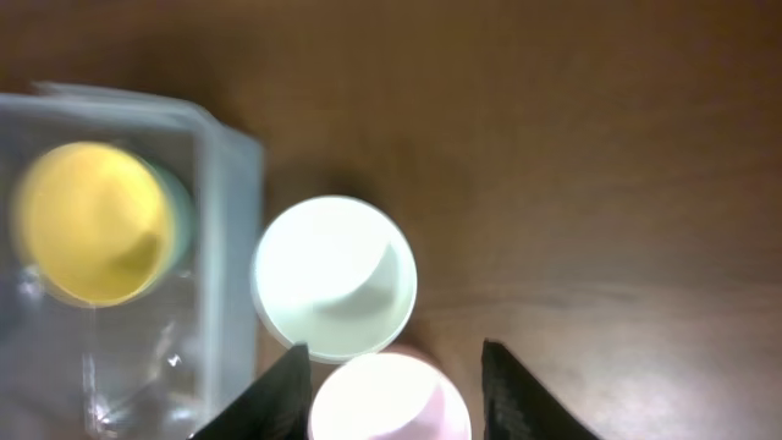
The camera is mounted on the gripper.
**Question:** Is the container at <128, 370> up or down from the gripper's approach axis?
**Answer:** It's down in the gripper's frame.

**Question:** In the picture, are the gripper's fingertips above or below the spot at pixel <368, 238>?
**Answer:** In the picture, the gripper's fingertips are below the spot at pixel <368, 238>.

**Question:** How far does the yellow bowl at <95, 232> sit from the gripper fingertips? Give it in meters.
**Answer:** I estimate 0.345 m.

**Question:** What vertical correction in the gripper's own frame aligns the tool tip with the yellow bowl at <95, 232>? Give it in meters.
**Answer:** The gripper should go 0.079 m down.

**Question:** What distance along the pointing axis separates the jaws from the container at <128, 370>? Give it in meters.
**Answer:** The container at <128, 370>: 0.211 m.

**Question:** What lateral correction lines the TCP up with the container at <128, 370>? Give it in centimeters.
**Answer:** From here, 25.2 cm left.

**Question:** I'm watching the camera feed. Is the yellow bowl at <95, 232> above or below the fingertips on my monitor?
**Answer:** In the shot, the yellow bowl at <95, 232> is above the fingertips.

